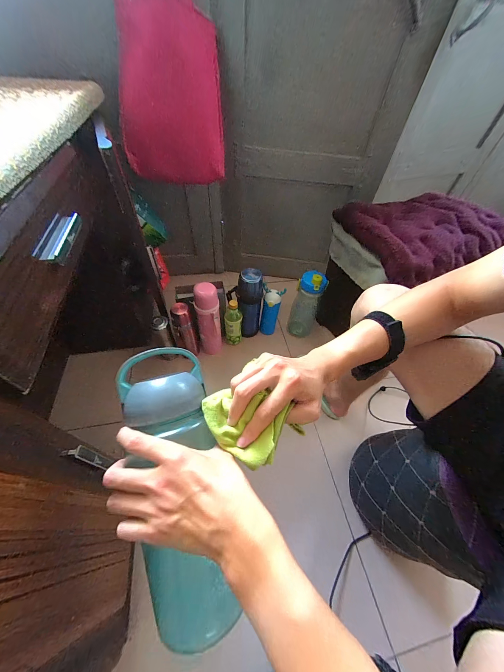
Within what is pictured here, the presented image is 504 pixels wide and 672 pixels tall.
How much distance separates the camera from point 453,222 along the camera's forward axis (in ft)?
2.242

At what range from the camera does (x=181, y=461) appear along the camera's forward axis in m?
0.213

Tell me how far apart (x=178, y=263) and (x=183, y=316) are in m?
0.594

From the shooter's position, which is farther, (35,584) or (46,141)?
(46,141)

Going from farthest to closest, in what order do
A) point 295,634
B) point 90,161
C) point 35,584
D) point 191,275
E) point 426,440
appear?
point 191,275 > point 90,161 > point 426,440 > point 35,584 > point 295,634

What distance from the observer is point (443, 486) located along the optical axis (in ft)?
1.354

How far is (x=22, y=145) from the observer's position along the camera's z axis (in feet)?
0.973

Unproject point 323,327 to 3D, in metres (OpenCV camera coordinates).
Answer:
(0.313, -0.036, 1.041)

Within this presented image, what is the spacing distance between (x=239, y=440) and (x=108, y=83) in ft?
3.594

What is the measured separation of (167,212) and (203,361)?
636mm

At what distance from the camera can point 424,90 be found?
2.967 ft

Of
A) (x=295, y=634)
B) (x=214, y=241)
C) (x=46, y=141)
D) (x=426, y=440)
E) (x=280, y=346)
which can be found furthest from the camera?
(x=214, y=241)

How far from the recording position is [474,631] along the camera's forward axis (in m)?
0.293

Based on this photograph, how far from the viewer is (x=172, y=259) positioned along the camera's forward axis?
120.8cm

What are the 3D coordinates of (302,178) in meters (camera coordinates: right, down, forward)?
(0.207, -0.640, 0.963)

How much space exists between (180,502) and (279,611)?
0.326 feet

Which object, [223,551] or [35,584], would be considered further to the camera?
[35,584]

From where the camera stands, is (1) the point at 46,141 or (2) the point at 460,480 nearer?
(1) the point at 46,141

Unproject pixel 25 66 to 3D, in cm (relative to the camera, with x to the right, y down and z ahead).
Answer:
(-66.3, -79.0, 69.2)

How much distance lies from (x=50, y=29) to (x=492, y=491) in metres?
1.398

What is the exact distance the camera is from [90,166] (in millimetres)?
654

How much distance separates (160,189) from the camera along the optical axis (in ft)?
2.863

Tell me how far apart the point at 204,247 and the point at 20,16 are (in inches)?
30.88
